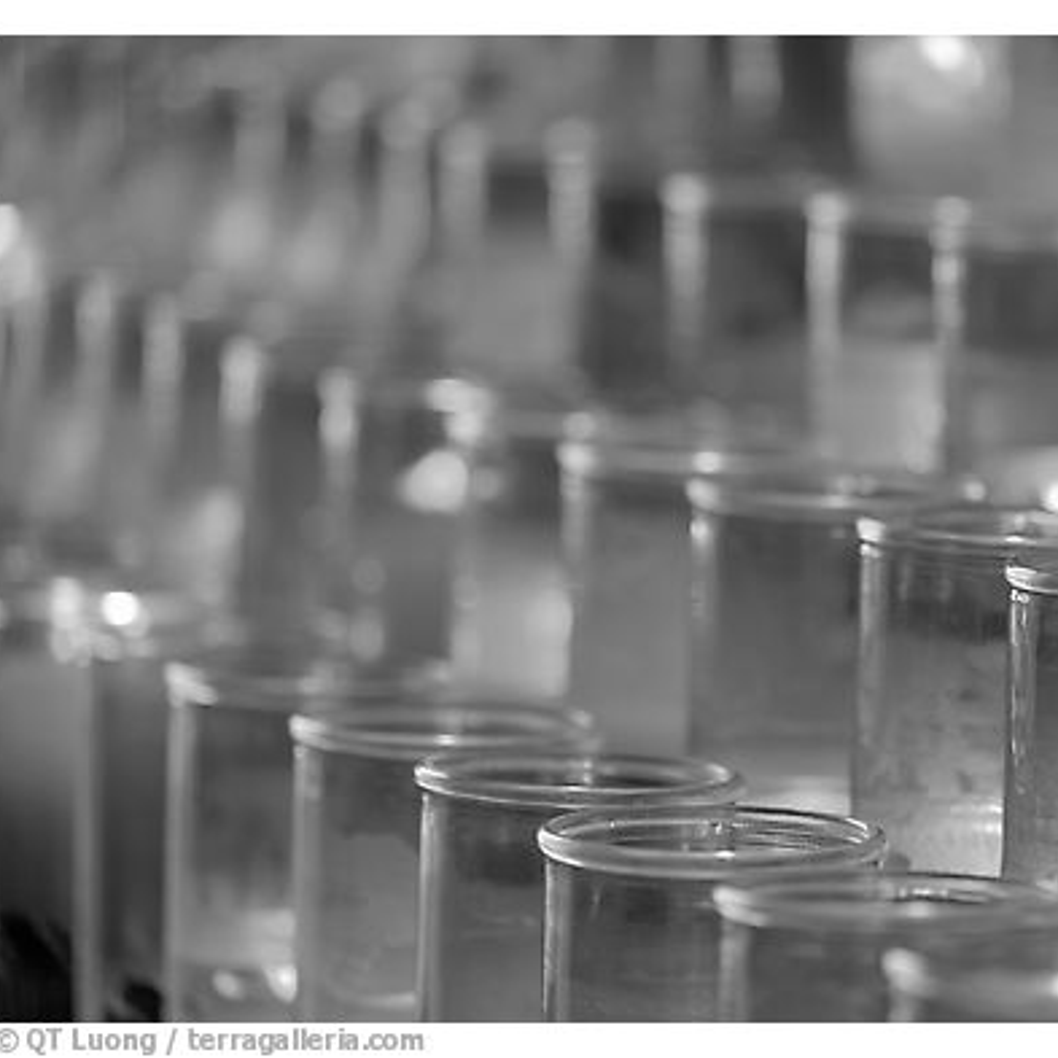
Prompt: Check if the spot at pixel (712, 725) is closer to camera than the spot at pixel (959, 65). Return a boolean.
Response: True

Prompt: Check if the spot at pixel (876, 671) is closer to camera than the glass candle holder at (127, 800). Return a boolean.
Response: True

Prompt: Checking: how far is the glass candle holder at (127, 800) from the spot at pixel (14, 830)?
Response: About 0.12 m, straight-line.

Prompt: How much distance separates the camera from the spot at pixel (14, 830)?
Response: Roughly 1.33 m from the viewpoint.

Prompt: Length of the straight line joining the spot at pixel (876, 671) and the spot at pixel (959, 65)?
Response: About 0.36 m.

